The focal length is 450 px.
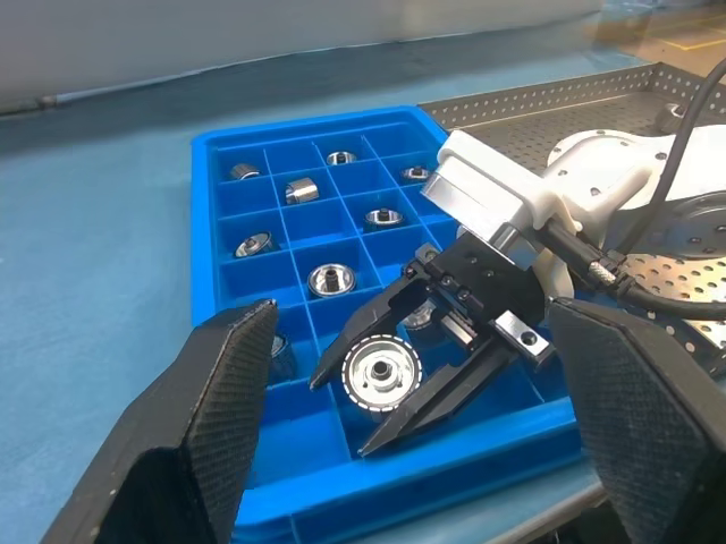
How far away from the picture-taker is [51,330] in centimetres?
32.0

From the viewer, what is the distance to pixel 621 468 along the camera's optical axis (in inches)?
2.97

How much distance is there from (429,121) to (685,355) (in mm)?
401

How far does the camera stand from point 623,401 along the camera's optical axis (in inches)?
2.94

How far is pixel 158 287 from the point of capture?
351mm

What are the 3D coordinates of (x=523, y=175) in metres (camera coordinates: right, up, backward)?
(0.053, 0.034, -0.147)

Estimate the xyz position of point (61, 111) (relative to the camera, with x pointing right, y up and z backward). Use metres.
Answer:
(-0.429, 0.238, -0.624)

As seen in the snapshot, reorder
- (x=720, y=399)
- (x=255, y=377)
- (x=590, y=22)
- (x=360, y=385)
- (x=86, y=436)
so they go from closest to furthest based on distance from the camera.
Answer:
(x=720, y=399), (x=255, y=377), (x=360, y=385), (x=86, y=436), (x=590, y=22)

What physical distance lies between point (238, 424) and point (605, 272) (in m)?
0.125

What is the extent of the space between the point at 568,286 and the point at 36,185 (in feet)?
1.748

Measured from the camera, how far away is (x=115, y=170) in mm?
491

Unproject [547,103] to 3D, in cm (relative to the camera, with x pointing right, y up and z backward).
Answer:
(24.6, 23.3, -58.6)

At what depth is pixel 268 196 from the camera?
0.403 meters

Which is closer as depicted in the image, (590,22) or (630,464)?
(630,464)

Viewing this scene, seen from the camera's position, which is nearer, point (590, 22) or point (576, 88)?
point (576, 88)

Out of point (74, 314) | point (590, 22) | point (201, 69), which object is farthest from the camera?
point (590, 22)

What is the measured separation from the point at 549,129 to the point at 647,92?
0.705 feet

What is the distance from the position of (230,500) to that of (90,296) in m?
0.334

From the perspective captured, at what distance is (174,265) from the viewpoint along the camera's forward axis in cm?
37.0

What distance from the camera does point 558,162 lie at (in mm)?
225

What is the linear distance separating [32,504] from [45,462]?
0.023 metres

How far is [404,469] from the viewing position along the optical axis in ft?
0.616
